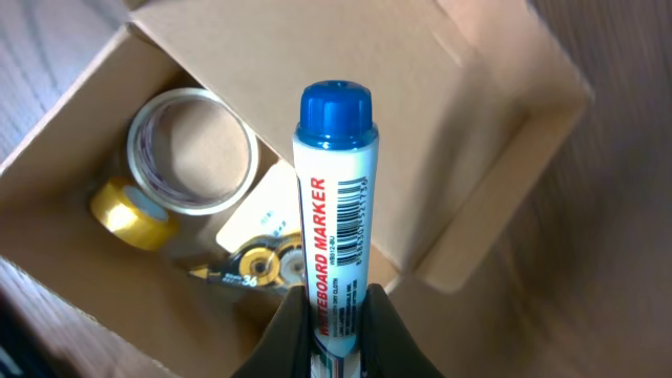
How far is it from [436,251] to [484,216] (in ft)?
0.107

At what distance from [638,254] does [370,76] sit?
332 millimetres

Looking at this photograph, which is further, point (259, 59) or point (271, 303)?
point (271, 303)

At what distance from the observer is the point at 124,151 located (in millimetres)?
253

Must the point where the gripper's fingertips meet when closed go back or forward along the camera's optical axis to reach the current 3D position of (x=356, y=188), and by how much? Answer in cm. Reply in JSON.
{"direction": "back", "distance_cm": 3.4}

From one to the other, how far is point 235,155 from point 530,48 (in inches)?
8.15

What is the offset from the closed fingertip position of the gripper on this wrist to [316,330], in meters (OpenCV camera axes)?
(-0.004, -0.001, -0.014)

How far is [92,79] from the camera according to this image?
16.0cm

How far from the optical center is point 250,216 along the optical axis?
10.17 inches

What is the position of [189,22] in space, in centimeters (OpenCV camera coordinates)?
(-6.8, -7.8, 16.0)

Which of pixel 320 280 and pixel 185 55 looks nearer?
pixel 320 280

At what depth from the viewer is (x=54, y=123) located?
163mm

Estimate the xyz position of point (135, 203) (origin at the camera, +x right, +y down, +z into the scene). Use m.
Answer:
(-0.132, 0.011, 0.228)

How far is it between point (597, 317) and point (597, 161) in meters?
0.158

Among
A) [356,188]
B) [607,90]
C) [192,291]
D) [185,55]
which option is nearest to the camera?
[356,188]

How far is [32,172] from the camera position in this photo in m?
0.180

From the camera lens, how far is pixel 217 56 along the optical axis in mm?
164

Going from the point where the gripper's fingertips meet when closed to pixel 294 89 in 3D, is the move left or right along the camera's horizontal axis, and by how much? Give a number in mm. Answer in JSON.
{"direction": "left", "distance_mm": 19}

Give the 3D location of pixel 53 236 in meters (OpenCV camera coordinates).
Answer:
(-0.165, 0.029, 0.199)

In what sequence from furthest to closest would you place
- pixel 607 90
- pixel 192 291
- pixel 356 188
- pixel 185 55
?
pixel 607 90 > pixel 192 291 > pixel 185 55 > pixel 356 188

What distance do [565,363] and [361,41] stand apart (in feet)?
1.224

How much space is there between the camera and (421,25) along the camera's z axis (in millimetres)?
194

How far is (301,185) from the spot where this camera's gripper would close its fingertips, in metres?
0.047

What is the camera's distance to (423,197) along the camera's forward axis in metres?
0.196

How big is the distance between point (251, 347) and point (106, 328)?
11.1cm

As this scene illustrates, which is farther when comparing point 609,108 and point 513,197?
point 609,108

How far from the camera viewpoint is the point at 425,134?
0.196 m
